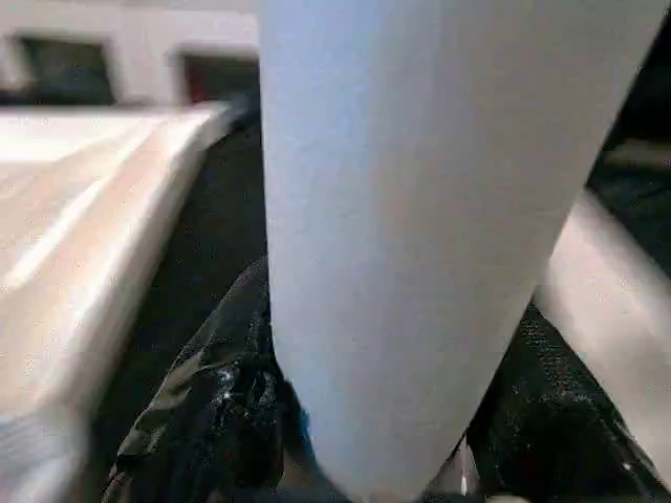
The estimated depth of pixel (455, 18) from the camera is 3.6 cm.
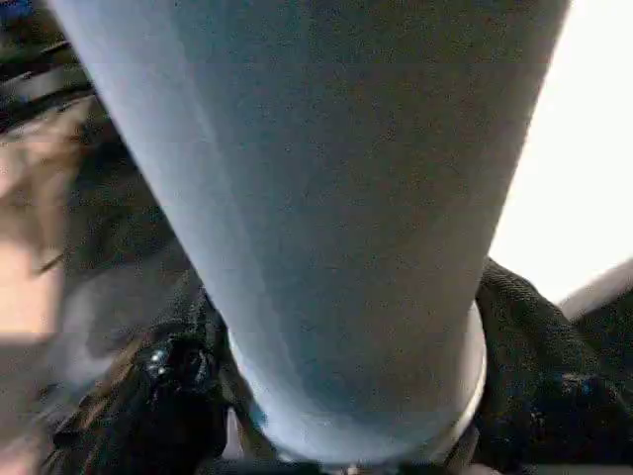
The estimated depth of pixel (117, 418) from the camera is 6.1 cm.
